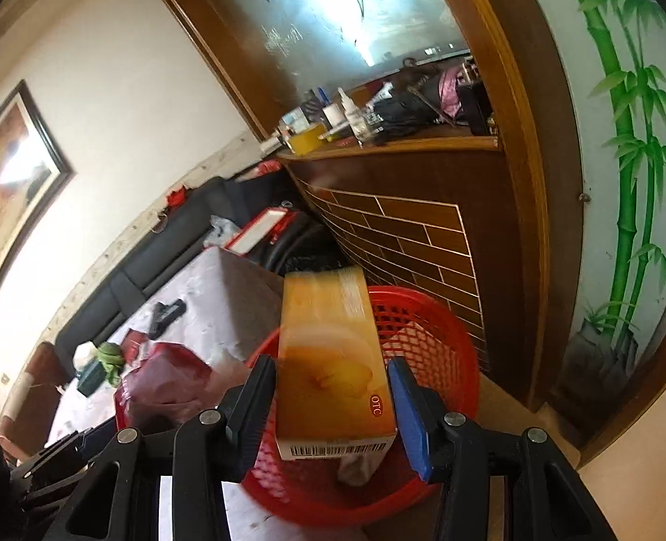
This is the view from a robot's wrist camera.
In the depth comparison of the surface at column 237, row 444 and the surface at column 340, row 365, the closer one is the surface at column 237, row 444.
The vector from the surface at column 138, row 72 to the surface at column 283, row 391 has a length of 210.7 cm.
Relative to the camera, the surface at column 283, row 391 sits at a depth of 10.8 cm.
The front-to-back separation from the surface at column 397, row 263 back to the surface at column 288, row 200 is 69.4 cm.
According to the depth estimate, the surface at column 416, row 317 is 24.0 cm from the camera.
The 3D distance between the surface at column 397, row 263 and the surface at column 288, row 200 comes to 86.3 cm.
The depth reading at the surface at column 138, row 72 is 120.3 cm.
